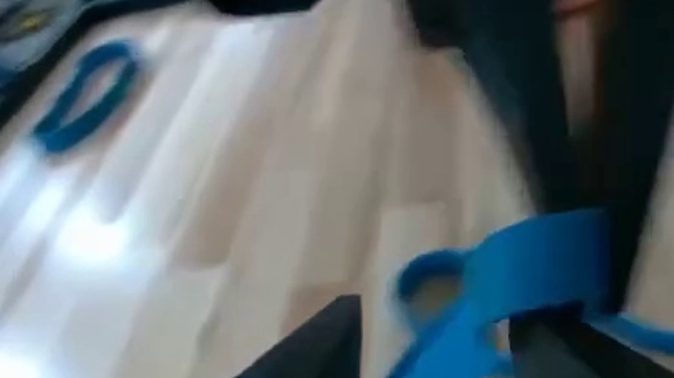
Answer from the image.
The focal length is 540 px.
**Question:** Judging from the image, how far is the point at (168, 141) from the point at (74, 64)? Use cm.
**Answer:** Best guess: 22.7 centimetres.

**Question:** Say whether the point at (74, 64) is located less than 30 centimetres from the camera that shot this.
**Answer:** No

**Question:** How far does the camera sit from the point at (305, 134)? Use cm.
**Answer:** That's 37.7 centimetres.

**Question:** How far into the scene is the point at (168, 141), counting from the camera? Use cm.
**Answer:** It's about 42.5 centimetres away.

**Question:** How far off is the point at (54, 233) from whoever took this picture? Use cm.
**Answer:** Maybe 37.9 centimetres.

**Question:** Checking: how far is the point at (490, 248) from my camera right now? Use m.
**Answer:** The depth is 0.095 metres.

